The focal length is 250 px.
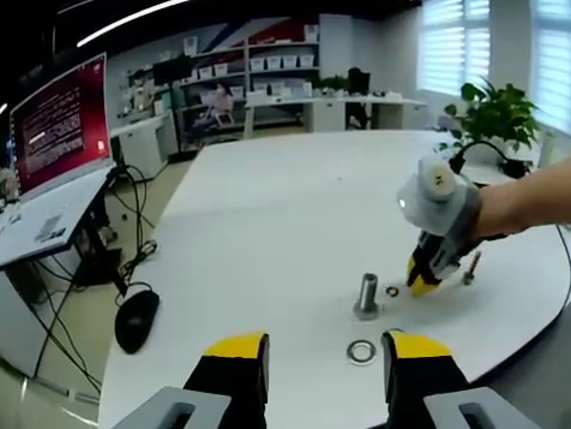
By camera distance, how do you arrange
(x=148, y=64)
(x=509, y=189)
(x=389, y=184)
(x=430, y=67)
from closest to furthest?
(x=509, y=189) < (x=389, y=184) < (x=430, y=67) < (x=148, y=64)

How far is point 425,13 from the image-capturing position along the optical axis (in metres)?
2.846

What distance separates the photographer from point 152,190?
3.015m

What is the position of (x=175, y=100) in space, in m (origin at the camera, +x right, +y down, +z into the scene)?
(-1.833, -1.825, 3.563)

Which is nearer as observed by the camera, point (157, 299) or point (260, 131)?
point (157, 299)

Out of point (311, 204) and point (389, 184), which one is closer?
point (311, 204)

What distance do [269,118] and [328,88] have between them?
194.2 centimetres

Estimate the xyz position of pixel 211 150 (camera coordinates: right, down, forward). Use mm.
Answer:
(-346, -291, 1119)

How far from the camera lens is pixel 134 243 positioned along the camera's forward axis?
2015mm

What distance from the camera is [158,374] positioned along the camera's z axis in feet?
0.843

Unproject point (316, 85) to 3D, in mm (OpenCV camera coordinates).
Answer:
(386, -1833, 3286)

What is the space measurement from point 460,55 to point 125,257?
457.1cm

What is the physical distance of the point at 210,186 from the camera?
750mm

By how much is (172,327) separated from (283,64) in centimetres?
560.7

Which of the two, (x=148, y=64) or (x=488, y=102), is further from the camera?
(x=148, y=64)

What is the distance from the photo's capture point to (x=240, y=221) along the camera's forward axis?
55.7cm

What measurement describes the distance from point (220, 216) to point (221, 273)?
0.196 meters

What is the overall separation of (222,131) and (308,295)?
177.10 inches

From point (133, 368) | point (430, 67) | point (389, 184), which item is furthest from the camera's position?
point (430, 67)

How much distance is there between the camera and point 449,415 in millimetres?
40

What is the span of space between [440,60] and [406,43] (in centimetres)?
124.2

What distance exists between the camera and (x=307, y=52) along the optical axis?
477.0cm

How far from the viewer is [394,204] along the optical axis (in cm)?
55.9
